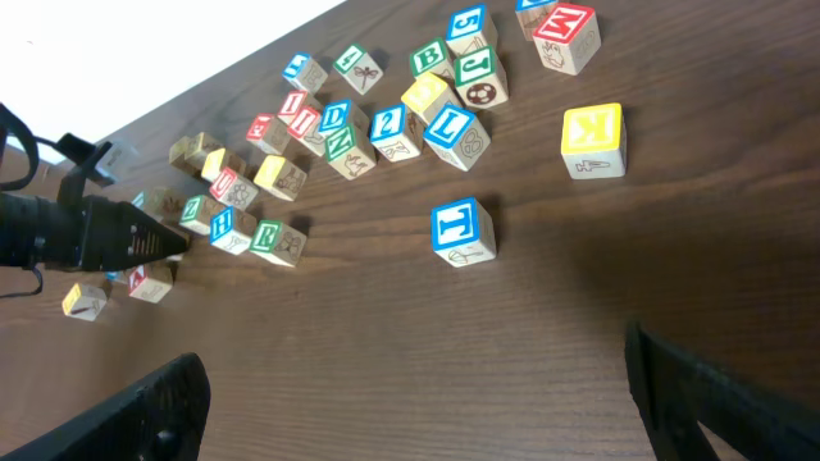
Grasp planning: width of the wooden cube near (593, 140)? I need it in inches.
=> 1.3 in
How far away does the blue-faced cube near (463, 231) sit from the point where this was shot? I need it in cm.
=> 24.6 cm
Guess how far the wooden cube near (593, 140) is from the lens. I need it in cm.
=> 22.5 cm
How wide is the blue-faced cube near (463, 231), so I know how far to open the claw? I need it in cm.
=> 3.8 cm
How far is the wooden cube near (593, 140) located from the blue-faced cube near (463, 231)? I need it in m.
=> 0.087 m
